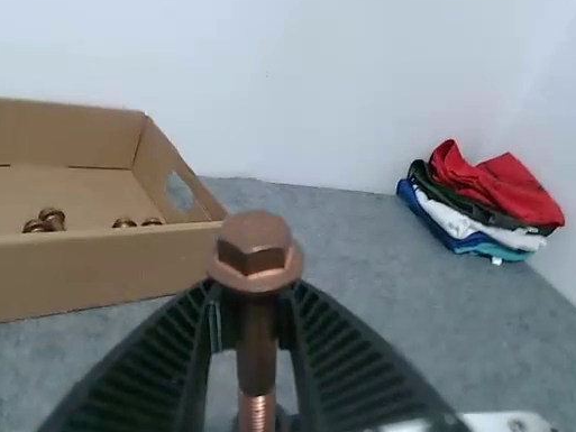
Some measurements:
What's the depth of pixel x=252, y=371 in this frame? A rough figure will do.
13 cm
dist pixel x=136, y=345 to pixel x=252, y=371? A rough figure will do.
4 cm
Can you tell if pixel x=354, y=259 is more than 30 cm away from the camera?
Yes
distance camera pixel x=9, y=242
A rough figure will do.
29 cm
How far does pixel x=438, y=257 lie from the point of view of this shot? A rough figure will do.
65 cm
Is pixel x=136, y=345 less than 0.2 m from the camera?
Yes
